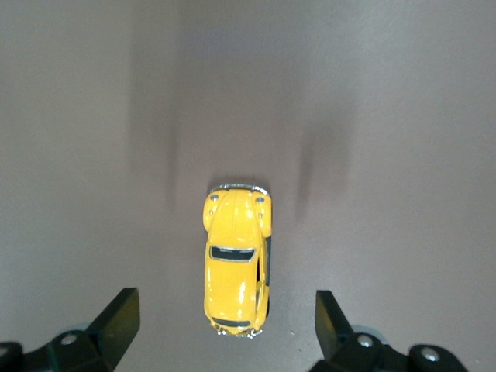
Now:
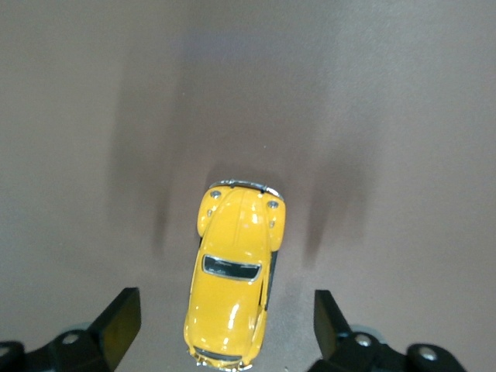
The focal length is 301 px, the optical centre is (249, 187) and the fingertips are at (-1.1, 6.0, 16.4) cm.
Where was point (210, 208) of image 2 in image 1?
[211, 208]
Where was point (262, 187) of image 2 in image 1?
[251, 187]
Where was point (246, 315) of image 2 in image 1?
[248, 289]
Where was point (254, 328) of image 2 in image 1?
[256, 299]
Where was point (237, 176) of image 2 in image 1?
[230, 180]
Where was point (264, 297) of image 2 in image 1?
[262, 274]
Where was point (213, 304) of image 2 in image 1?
[222, 283]
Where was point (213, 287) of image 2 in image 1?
[220, 269]
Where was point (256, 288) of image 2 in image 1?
[253, 267]
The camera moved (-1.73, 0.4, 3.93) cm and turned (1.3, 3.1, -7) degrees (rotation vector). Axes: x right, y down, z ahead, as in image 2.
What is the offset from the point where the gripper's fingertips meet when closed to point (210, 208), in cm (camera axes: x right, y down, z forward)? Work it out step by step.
Same point in image 1: (211, 208)
Lens distortion: small
Corrected for the turn = (211, 208) rotated by (-1.3, -3.1, 7) degrees = (192, 209)
Disparity in x = 192 − 210 = -18 px
Pixels from centre = 192 − 249 = -57 px
Depth = (focal length × move right − pixels from centre × move ahead) / disparity = (301 × (-1.73) − (-57) × 3.93) / (-18) = (-520.73 − (-224.01)) / (-18) = -296.72 / (-18) = 16.5 cm
Right of the camera = (x − centre x) × depth / focal length = (210 − 249) × 16.5 / 301 = -2.1 cm
Down from the camera = (y − centre y) × depth / focal length = (208 − 187) × 16.5 / 301 = 1.2 cm
From the fingertips = (right, down, depth) − fingertips = (-2.1, 1.2, 16.5) − (-1.1, 6.0, 16.4) = (-1.0, -4.8, 0.1) cm
Between the fingers? no
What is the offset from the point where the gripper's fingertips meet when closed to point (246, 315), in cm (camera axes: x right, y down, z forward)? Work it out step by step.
Same point in image 1: (248, 289)
Lens distortion: small
Corrected for the turn = (248, 289) rotated by (-1.3, -3.1, 7) degrees = (219, 295)
Disparity in x = 219 − 246 = -27 px
Pixels from centre = 219 − 249 = -30 px
Depth = (focal length × move right − pixels from centre × move ahead) / disparity = (301 × (-1.73) − (-30) × 3.93) / (-27) = (-520.73 − (-117.9)) / (-27) = -402.83 / (-27) = 14.9 cm
Right of the camera = (x − centre x) × depth / focal length = (246 − 249) × 14.9 / 301 = -0.1 cm
Down from the camera = (y − centre y) × depth / focal length = (315 − 187) × 14.9 / 301 = 6.3 cm
From the fingertips = (right, down, depth) − fingertips = (-0.1, 6.3, 14.9) − (-1.1, 6.0, 16.4) = (1.0, 0.3, -1.5) cm
Between the fingers? yes
